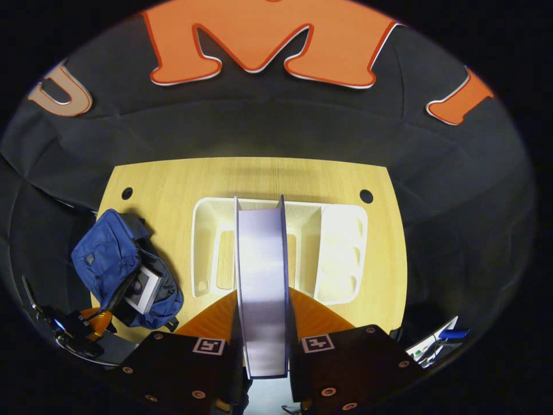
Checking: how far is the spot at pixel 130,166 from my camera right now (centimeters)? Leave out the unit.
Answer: 56.5
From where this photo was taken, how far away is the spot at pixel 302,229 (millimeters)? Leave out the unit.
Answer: 491
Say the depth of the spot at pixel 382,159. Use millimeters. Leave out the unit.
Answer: 552
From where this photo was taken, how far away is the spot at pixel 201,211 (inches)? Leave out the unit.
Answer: 14.2
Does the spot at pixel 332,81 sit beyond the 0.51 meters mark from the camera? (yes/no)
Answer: No.
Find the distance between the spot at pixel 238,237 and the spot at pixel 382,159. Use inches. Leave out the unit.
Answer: 24.3
